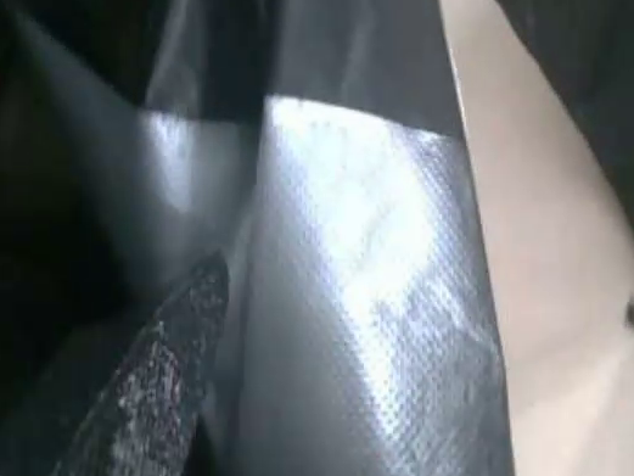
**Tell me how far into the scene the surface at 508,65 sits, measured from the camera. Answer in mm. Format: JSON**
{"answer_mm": 451}

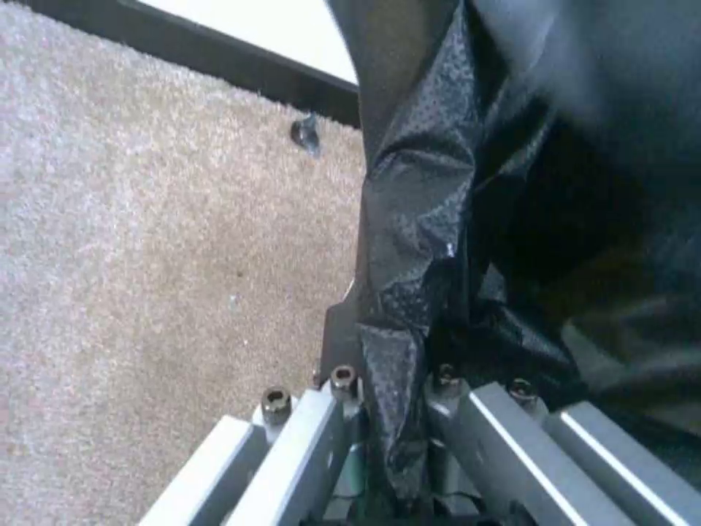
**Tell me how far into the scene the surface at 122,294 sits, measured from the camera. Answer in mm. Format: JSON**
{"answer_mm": 359}

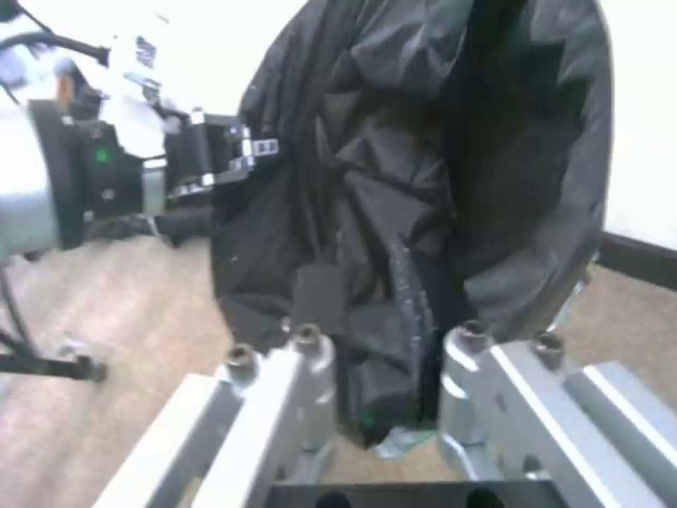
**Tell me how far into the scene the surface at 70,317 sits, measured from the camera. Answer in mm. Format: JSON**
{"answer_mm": 849}

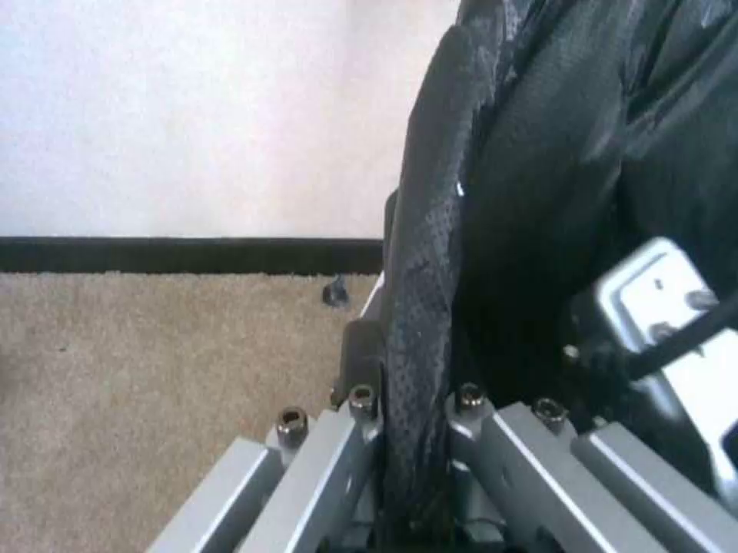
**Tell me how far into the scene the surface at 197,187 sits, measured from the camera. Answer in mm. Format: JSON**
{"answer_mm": 500}

